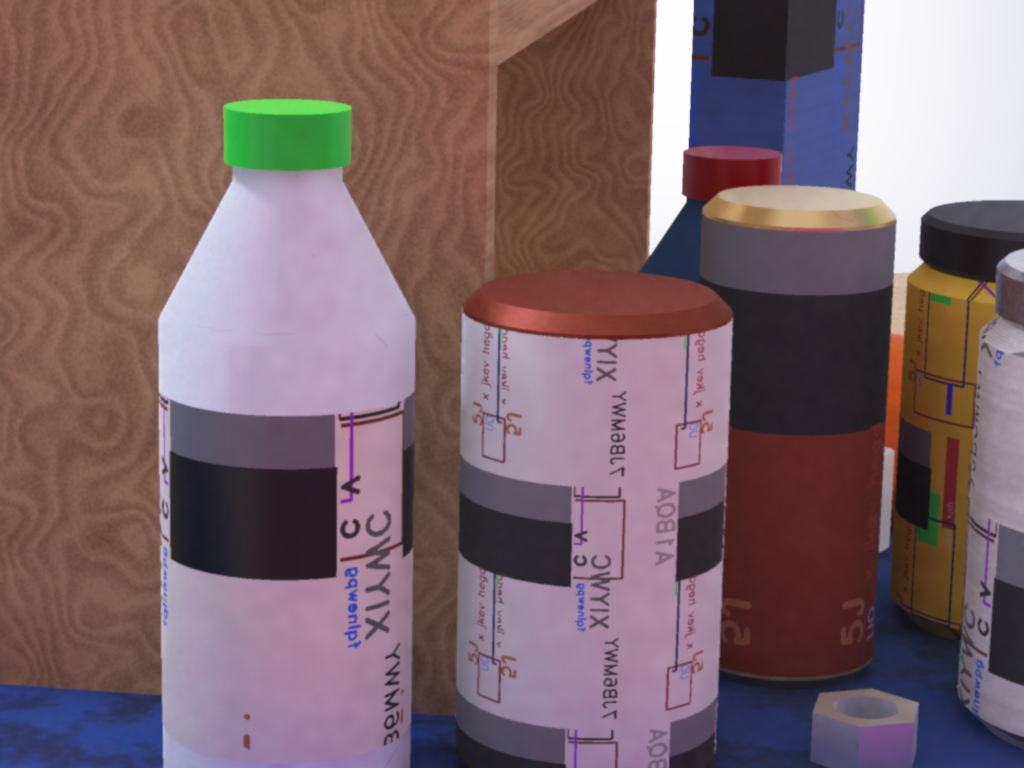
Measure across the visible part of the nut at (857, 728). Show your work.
Physical size ≈ 2.6 cm
Endpoints: (812, 728), (916, 728)
Size in pixels = 916 - 812 = 104 px
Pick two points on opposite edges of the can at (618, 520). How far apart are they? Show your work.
Physical size ≈ 6.5 cm
Endpoints: (459, 517), (724, 522)
Size in pixels = √((724 - 459)² + (522 - 517)²) = 265 px
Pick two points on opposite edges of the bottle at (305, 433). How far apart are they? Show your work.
Physical size ≈ 6.0 cm
Endpoints: (159, 433), (414, 433)
Size in pixels = 414 - 159 = 255 px
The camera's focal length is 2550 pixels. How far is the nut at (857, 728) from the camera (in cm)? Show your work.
Depth = focal length · physical size / size in pixels = 2550 · 2.6 / 104 = 63.8 cm
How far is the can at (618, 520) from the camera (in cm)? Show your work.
Depth = focal length · physical size / size in pixels = 2550 · 6.5 / 265 = 62.5 cm
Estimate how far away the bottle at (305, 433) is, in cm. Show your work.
Depth = focal length · physical size / size in pixels = 2550 · 6.0 / 255 = 60.0 cm
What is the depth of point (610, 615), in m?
0.607
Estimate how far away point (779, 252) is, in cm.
67.7
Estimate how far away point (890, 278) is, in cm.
69.3
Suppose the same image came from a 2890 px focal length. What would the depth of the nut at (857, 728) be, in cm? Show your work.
Depth = focal length · physical size / size in pixels = 2890 · 2.6 / 104 = 72.2 cm
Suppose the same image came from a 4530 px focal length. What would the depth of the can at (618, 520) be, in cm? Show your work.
Depth = focal length · physical size / size in pixels = 4530 · 6.5 / 265 = 111.1 cm
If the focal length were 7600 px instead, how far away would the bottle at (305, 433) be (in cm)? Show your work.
Depth = focal length · physical size / size in pixels = 7600 · 6.0 / 255 = 178.8 cm
